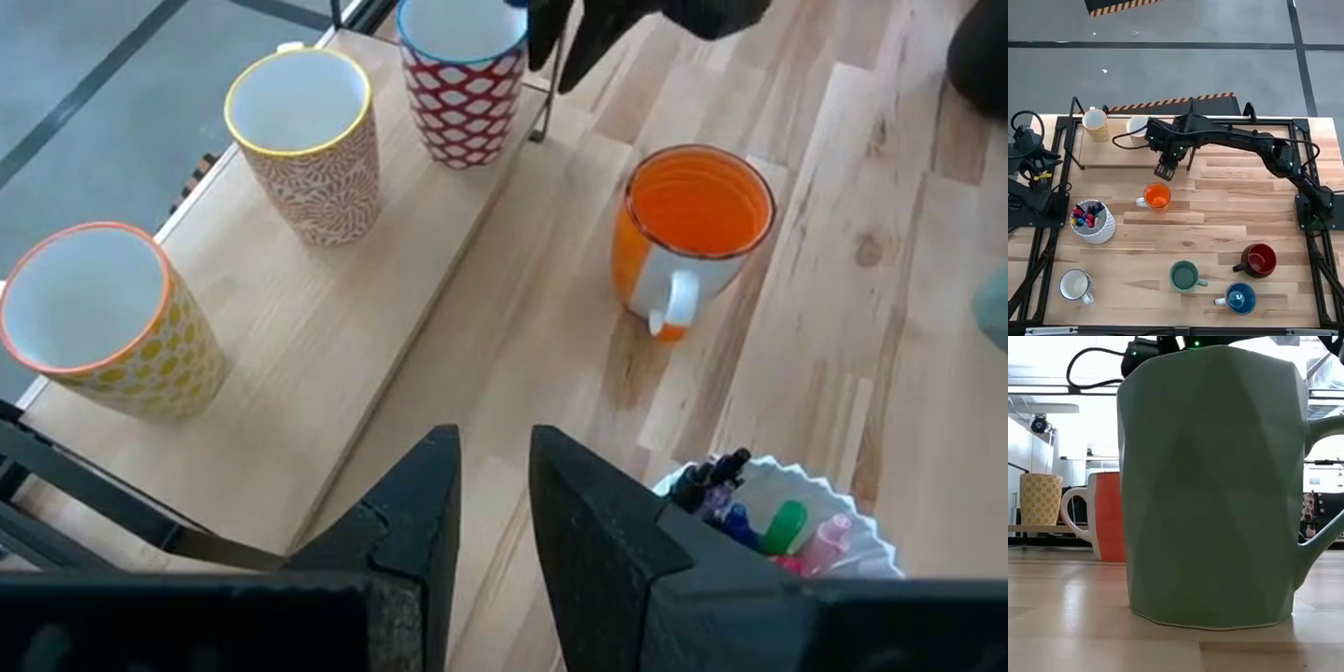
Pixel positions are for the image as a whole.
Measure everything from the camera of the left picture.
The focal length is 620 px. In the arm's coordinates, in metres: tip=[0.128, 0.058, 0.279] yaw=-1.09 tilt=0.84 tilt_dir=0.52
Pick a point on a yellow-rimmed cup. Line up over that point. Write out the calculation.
Yellow-rimmed cup: pixel (306, 123)
Going straight down, the gripper lands at: (490, 606)
Offset right in the image ≈ -0.108 m
Offset up in the image ≈ 0.275 m
Image right, in the arm's axes = (cos(yaw), sin(yaw)) = (cos(-1.09), sin(-1.09)) = (0.462, -0.887)
Image up, in the arm's axes = (-sin(yaw), cos(yaw)) = (0.887, 0.462)
Move = offset right × image right + offset up × image up = -0.108 × (0.462, -0.887) + 0.275 × (0.887, 0.462) = (0.194, 0.223) m
Target = tip + move = (0.128, 0.058) + (0.194, 0.223) = (0.322, 0.281) m
Length of the move = √(0.194² + 0.223²) = 0.296 m
Lined up already (within 0.02 m)? 0.296 ≥ 0.02, so no
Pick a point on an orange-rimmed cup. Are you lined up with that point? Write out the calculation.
Orange-rimmed cup: pixel (102, 325)
Going straight down, the gripper lands at: (490, 606)
Offset right in the image ≈ -0.200 m
Offset up in the image ≈ 0.127 m
Image right, in the arm's axes = (cos(yaw), sin(yaw)) = (cos(-1.09), sin(-1.09)) = (0.462, -0.887)
Image up, in the arm's axes = (-sin(yaw), cos(yaw)) = (0.887, 0.462)
Move = offset right × image right + offset up × image up = -0.200 × (0.462, -0.887) + 0.127 × (0.887, 0.462) = (0.020, 0.236) m
Target = tip + move = (0.128, 0.058) + (0.020, 0.236) = (0.148, 0.294) m
Length of the move = √(0.020² + 0.236²) = 0.237 m
Lined up (within 0.02 m)? 0.237 ≥ 0.02, so no
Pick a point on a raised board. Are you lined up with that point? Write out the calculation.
Raised board: pixel (348, 362)
Going straight down, the gripper lands at: (490, 606)
Offset right in the image ≈ -0.087 m
Offset up in the image ≈ 0.143 m
Image right, in the arm's axes = (cos(yaw), sin(yaw)) = (cos(-1.09), sin(-1.09)) = (0.462, -0.887)
Image up, in the arm's axes = (-sin(yaw), cos(yaw)) = (0.887, 0.462)
Move = offset right × image right + offset up × image up = -0.087 × (0.462, -0.887) + 0.143 × (0.887, 0.462) = (0.087, 0.143) m
Target = tip + move = (0.128, 0.058) + (0.087, 0.143) = (0.215, 0.201) m
Length of the move = √(0.087² + 0.143²) = 0.167 m
Lined up (within 0.02 m)? 0.167 ≥ 0.02, so no
